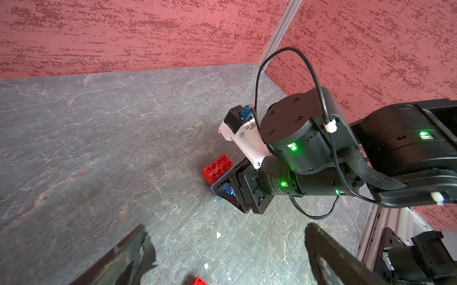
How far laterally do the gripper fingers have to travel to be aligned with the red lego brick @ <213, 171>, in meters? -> 0.028 m left
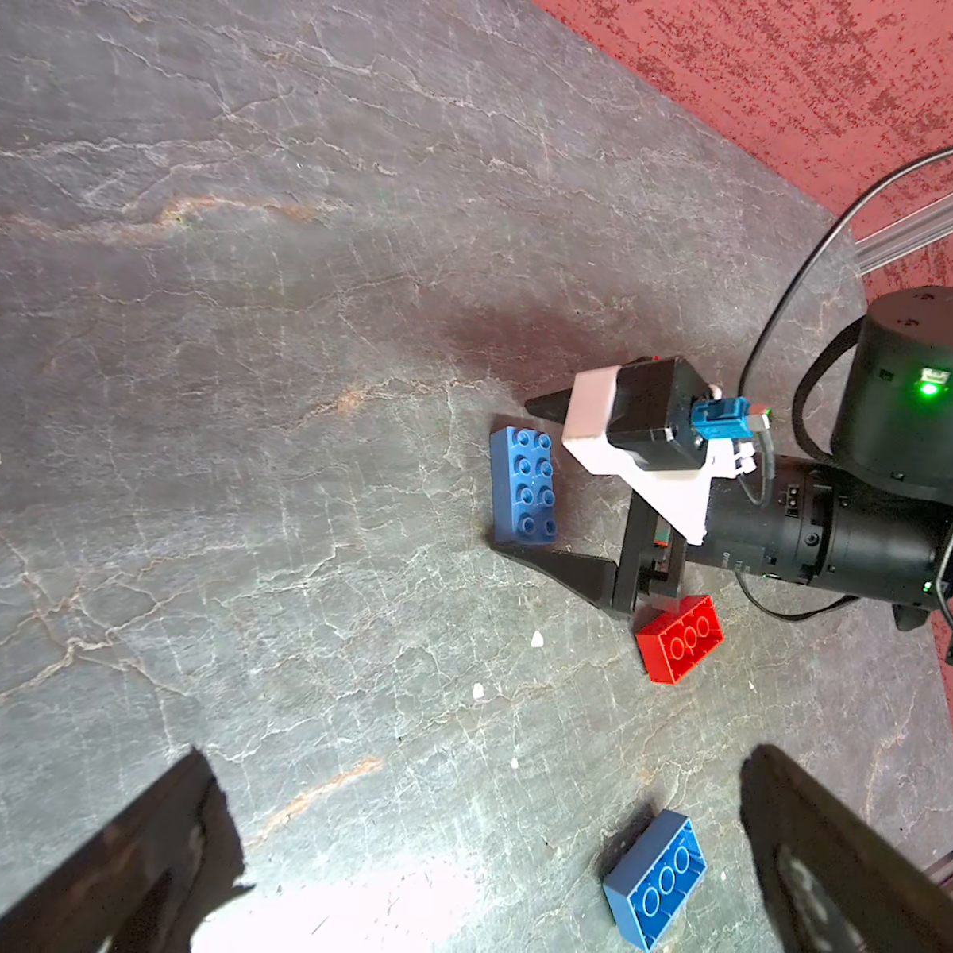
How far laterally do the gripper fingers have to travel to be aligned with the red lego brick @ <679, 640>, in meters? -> 0.131 m right
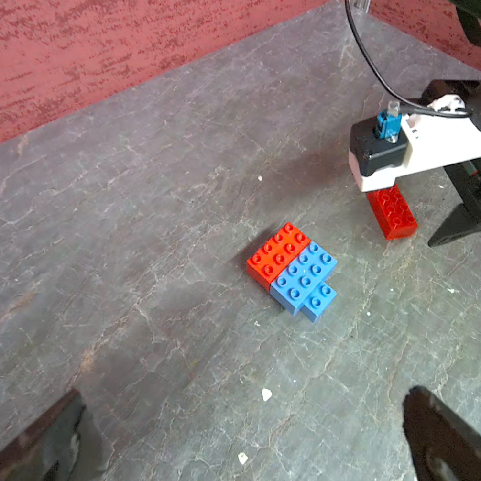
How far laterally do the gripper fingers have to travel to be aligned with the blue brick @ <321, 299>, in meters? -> 0.073 m right
